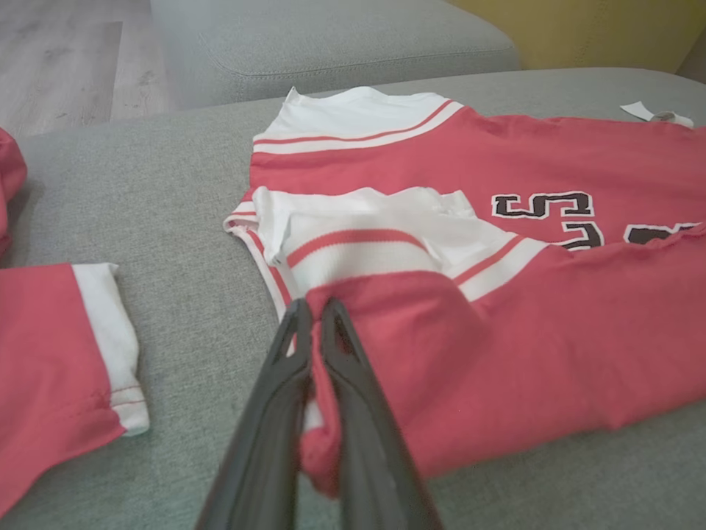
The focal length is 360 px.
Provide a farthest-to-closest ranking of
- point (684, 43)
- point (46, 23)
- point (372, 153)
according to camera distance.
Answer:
point (46, 23) → point (684, 43) → point (372, 153)

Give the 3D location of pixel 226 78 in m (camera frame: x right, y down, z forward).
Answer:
(-0.177, -0.263, 0.496)

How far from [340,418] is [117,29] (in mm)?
2243

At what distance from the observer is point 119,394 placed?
0.119 metres

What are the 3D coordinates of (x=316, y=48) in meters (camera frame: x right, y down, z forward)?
(-0.053, -0.311, 0.522)

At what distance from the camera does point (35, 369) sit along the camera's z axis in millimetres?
109

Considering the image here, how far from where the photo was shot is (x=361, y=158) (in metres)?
0.237

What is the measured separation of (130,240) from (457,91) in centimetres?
32.5

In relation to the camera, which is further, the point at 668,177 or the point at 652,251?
the point at 668,177

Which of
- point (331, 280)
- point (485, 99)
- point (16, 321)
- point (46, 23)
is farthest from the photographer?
point (46, 23)

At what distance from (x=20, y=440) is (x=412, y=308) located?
0.130 meters

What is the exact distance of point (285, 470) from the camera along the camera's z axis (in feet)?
0.188

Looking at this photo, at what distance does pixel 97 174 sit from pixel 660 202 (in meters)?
0.357

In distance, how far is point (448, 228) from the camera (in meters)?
0.190

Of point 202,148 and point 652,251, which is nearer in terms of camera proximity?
point 652,251

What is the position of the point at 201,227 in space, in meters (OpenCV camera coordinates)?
(-0.083, -0.021, 0.192)

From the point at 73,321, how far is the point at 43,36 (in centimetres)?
220.5

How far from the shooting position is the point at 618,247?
194mm

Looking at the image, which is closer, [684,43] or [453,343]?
[453,343]

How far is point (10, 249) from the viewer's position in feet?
0.556

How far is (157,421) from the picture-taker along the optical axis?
12.4cm

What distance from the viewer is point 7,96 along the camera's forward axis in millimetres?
1088

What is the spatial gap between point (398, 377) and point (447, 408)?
0.023 metres
